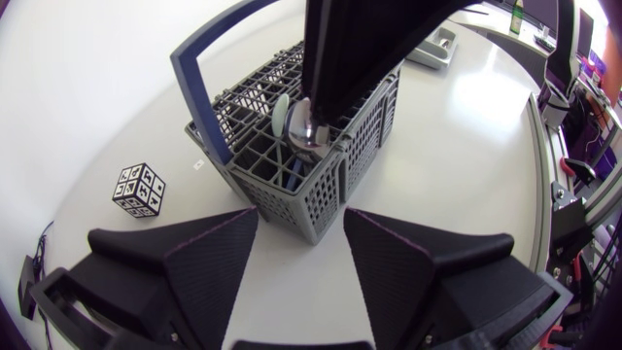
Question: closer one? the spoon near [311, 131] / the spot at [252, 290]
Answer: the spoon near [311, 131]

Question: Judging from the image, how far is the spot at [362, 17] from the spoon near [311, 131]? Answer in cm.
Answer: 9.5 centimeters

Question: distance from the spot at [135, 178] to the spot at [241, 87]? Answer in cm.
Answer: 20.9 centimeters

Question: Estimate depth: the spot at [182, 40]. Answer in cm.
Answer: 53.1 centimeters

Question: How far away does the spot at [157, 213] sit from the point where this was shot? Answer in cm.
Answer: 28.1 centimeters

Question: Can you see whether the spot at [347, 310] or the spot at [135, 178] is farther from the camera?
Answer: the spot at [135, 178]

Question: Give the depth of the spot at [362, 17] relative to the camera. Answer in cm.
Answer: 5.2 centimeters

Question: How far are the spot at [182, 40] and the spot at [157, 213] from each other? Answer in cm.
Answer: 53.0 centimeters

